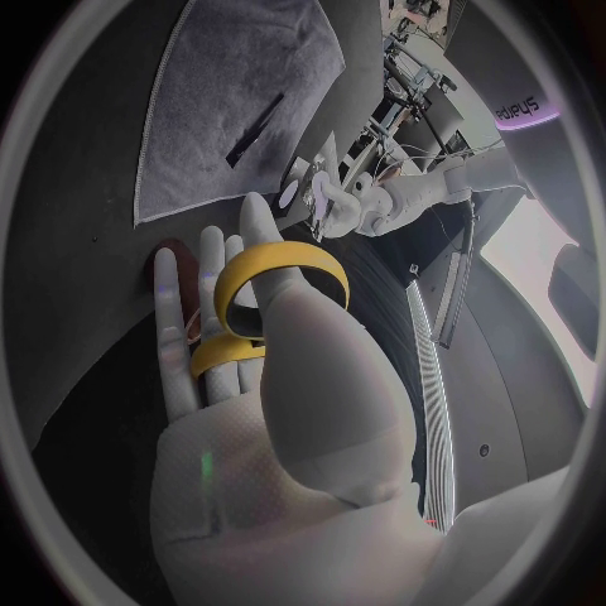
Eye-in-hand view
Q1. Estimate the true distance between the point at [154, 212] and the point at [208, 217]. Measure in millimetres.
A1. 110 mm

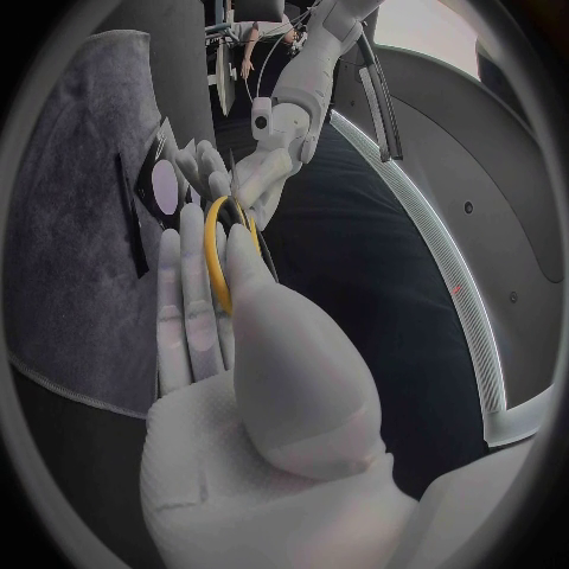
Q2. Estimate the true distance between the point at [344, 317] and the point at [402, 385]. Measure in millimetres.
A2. 466 mm

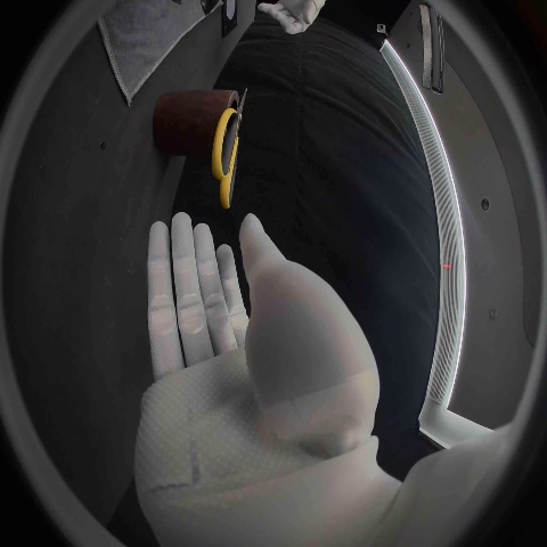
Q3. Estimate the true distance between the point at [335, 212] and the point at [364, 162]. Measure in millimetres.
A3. 386 mm

